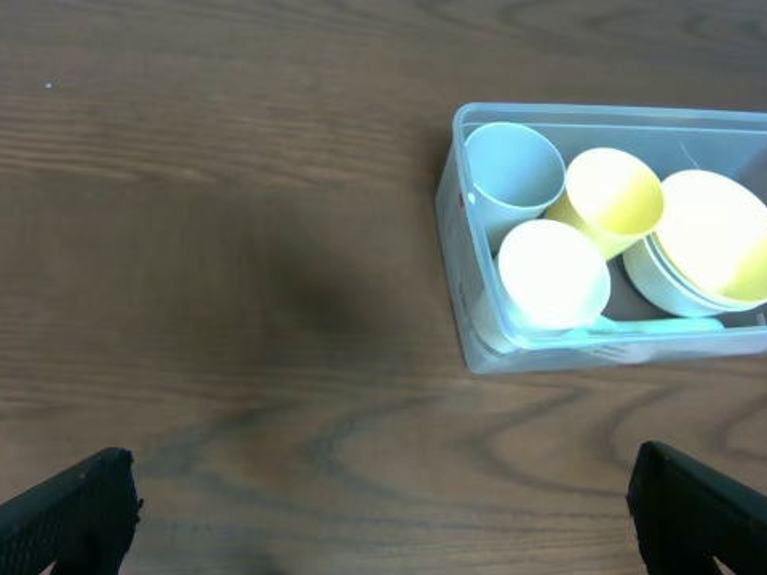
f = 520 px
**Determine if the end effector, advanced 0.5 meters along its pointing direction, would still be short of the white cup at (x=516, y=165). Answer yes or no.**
no

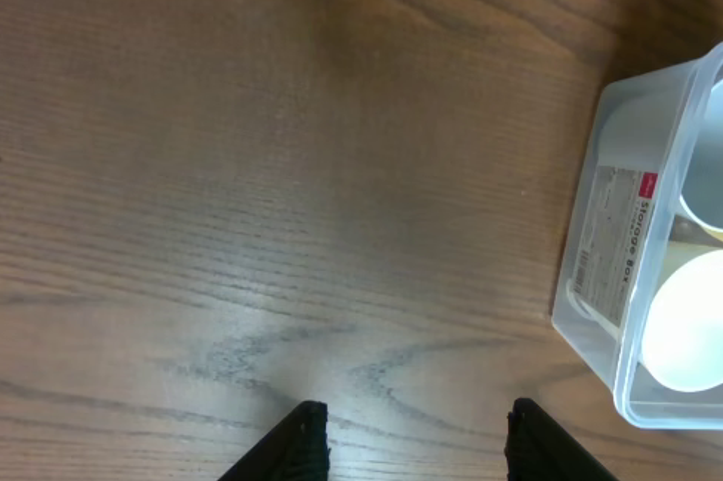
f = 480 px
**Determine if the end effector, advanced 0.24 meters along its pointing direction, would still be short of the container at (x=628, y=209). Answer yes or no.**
no

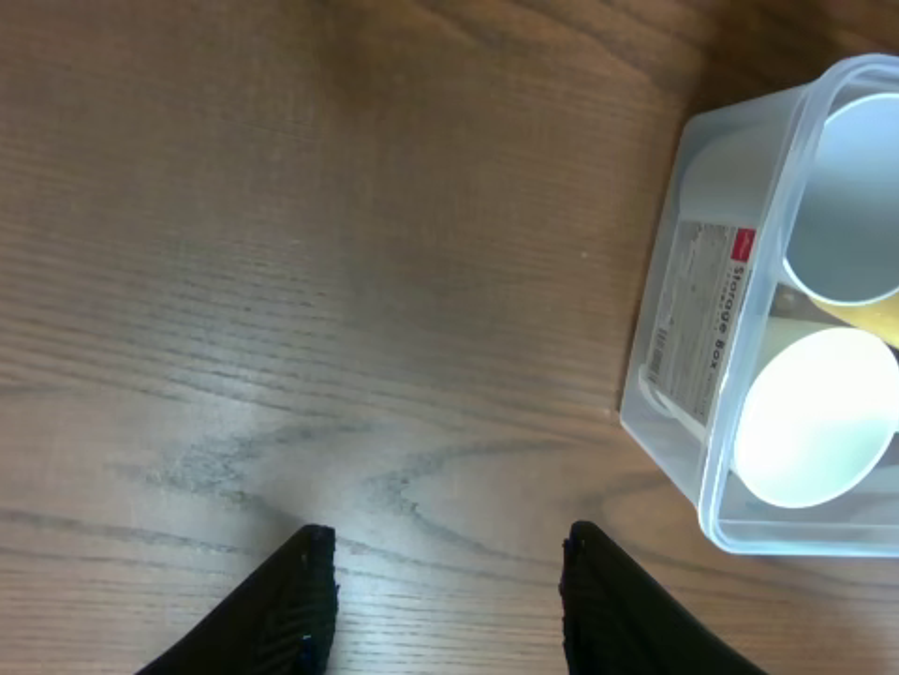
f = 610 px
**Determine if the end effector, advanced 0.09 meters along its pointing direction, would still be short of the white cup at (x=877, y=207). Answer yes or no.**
yes

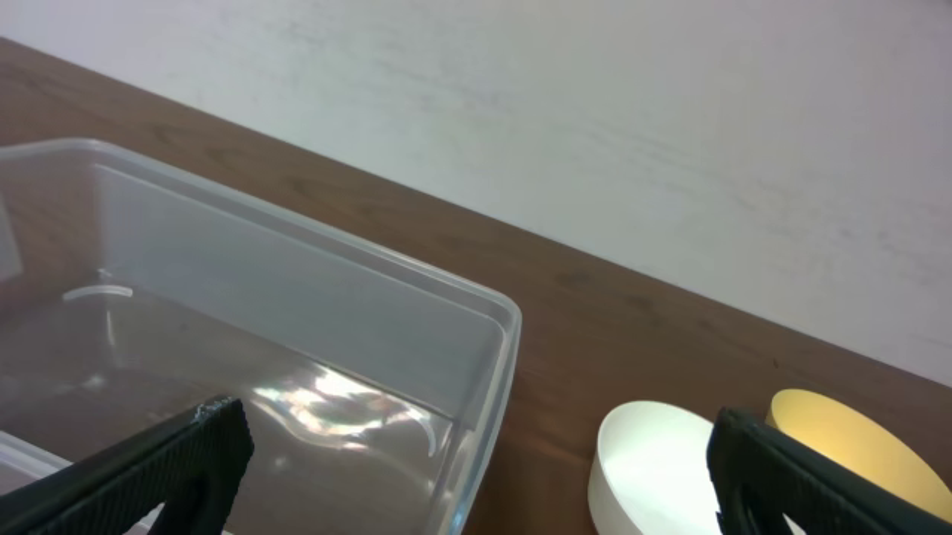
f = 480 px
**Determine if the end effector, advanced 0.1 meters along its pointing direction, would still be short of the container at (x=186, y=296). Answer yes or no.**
yes

